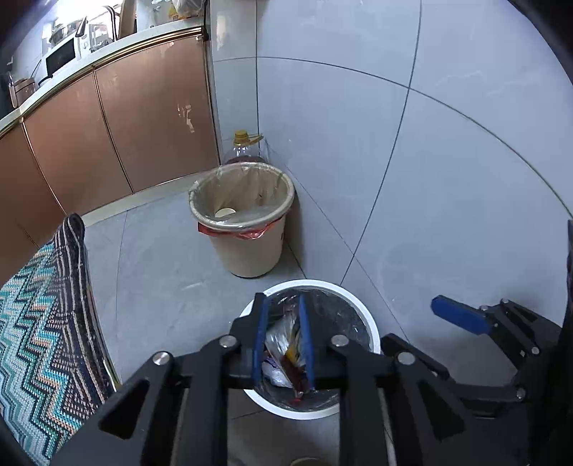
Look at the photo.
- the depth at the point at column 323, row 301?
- It's about 40.0 cm away.
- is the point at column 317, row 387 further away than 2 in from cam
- Yes
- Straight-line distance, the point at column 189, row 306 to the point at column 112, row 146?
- About 73.2 cm apart.
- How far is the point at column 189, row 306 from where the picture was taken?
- 61.9 cm from the camera.
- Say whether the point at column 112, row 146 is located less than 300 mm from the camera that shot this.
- No
